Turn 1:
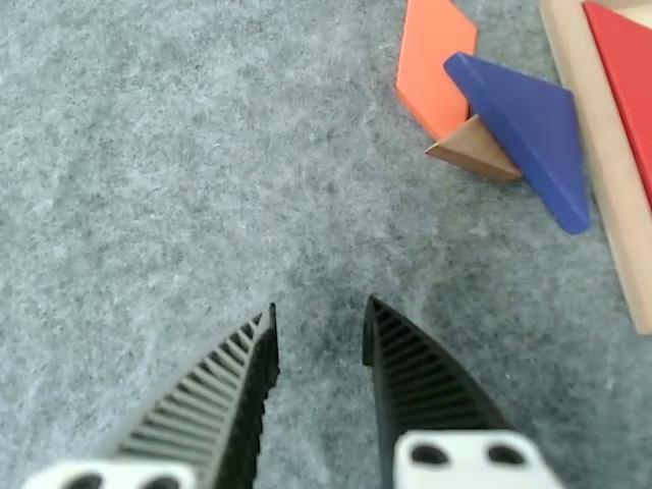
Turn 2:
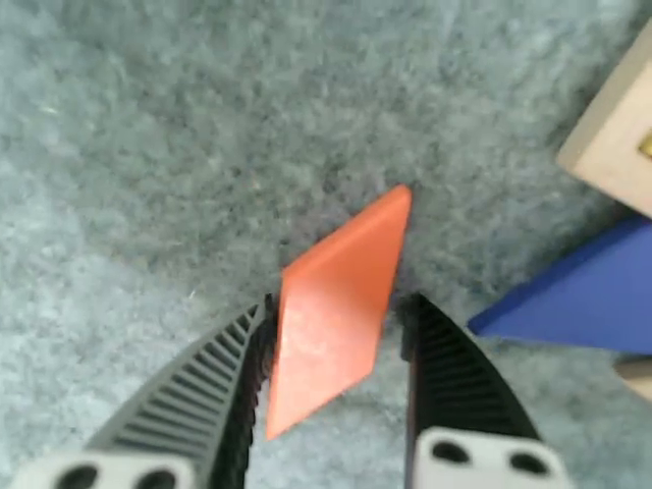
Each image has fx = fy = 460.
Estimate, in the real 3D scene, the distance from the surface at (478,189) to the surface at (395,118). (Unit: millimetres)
24 millimeters
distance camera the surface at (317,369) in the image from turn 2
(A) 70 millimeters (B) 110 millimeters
(B) 110 millimeters
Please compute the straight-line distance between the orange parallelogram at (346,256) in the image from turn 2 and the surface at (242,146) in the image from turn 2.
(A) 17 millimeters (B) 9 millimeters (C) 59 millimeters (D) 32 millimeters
(D) 32 millimeters
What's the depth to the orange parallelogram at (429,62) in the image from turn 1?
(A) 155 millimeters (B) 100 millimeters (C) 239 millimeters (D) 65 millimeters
(A) 155 millimeters
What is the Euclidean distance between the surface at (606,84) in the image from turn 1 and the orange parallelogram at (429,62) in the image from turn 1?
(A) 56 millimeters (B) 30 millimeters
(A) 56 millimeters
